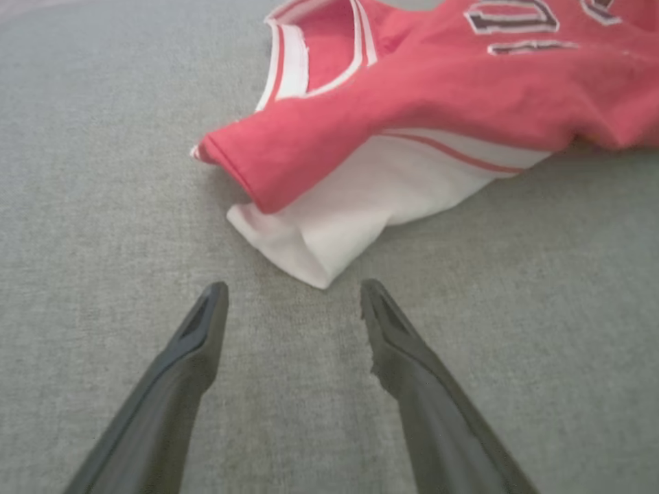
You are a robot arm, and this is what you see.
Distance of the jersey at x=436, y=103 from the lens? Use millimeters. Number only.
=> 113
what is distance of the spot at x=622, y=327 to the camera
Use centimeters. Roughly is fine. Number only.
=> 14
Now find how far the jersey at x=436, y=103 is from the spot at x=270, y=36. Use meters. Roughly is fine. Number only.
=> 0.17
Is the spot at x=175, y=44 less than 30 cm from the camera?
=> yes
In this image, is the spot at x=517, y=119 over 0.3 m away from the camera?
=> no
